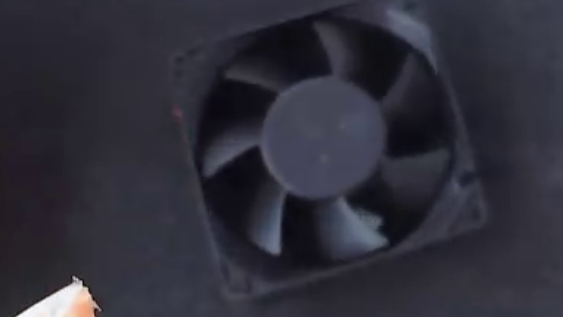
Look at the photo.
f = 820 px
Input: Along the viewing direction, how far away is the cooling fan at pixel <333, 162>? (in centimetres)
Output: 27.5
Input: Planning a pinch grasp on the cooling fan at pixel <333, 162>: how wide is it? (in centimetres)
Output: 9.2
